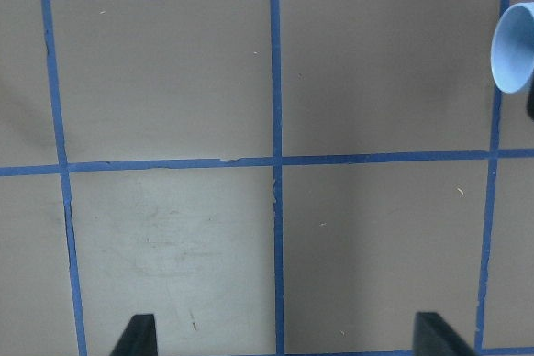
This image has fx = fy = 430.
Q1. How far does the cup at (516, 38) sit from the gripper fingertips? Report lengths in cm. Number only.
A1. 37

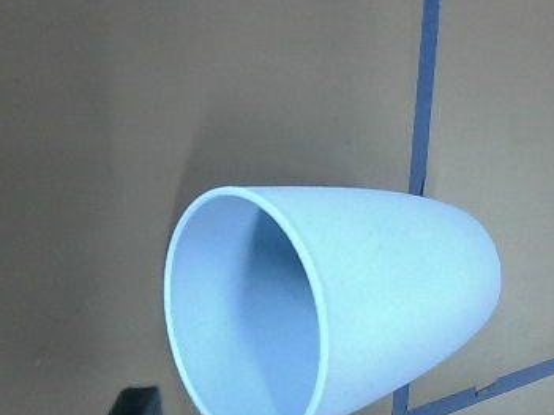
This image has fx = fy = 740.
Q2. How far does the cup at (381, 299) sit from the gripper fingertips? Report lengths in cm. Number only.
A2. 5

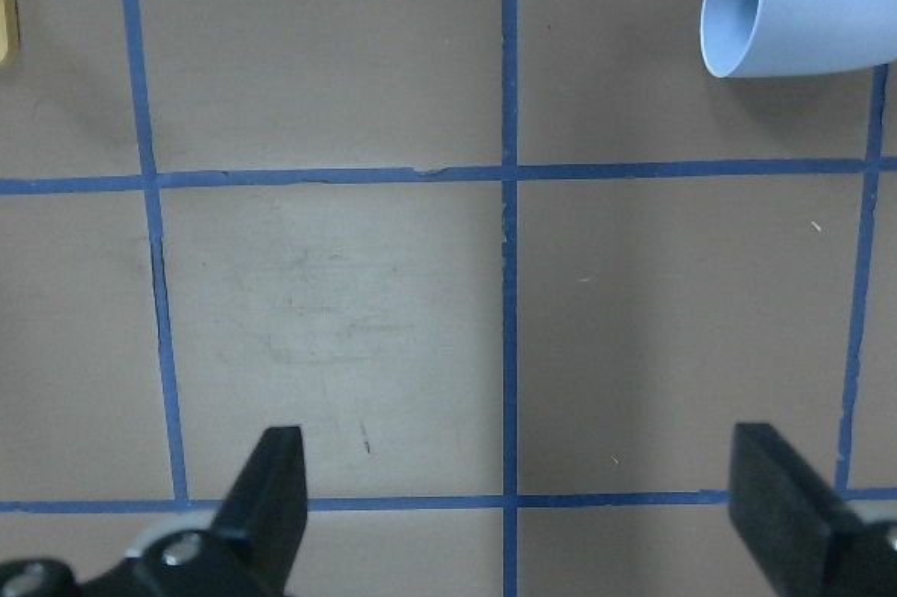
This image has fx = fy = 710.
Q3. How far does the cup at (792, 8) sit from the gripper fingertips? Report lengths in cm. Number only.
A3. 33

